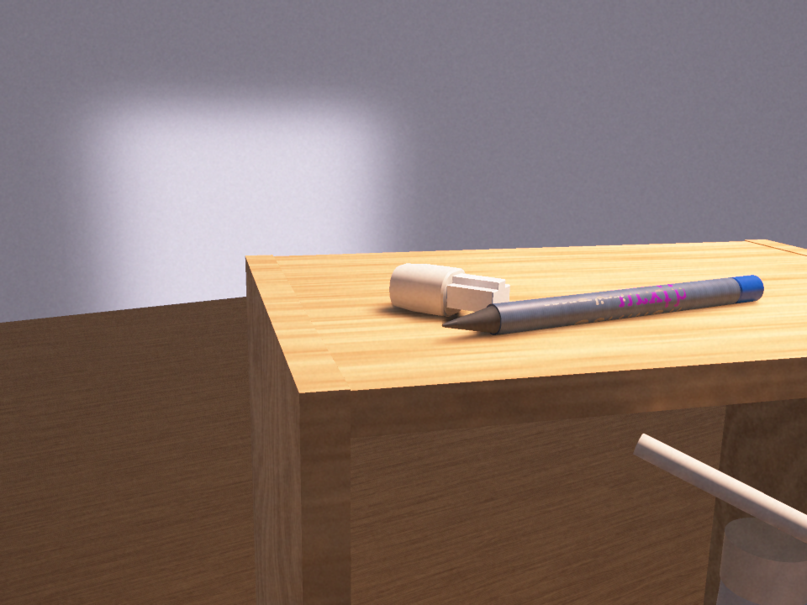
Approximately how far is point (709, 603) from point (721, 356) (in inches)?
11.07

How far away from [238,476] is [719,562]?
229.6 centimetres

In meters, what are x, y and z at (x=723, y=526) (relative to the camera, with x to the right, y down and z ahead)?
(0.165, 0.115, 0.419)

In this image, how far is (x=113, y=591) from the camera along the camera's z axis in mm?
1958

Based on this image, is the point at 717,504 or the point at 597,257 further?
the point at 717,504

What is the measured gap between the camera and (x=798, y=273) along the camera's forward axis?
0.32 meters

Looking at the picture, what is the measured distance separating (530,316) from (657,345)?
35 millimetres

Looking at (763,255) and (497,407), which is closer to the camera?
(497,407)

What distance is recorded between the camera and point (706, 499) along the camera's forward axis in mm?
2466

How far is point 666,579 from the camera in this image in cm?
204.4

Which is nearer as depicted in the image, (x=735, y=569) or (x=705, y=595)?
(x=735, y=569)

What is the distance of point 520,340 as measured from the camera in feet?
0.72

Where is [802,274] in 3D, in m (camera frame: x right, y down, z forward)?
(0.154, -0.011, 0.315)

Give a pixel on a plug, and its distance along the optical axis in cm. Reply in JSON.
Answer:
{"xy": [444, 290], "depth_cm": 23.7}

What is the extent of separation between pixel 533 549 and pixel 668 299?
2.06 m

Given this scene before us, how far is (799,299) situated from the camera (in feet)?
0.89

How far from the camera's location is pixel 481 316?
0.22m

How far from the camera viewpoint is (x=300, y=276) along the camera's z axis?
0.30 meters
